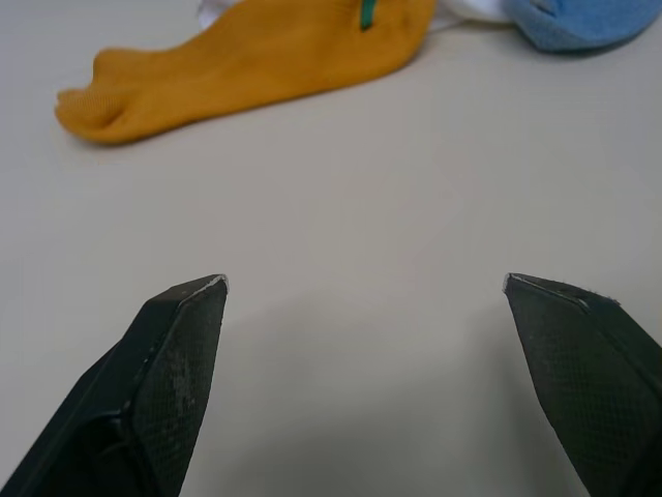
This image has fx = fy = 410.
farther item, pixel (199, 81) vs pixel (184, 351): pixel (199, 81)
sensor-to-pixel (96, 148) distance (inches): 8.8
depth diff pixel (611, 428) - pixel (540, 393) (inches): -0.9
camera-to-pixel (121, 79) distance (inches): 10.1
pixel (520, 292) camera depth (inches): 3.7
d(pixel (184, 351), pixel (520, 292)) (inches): 2.9
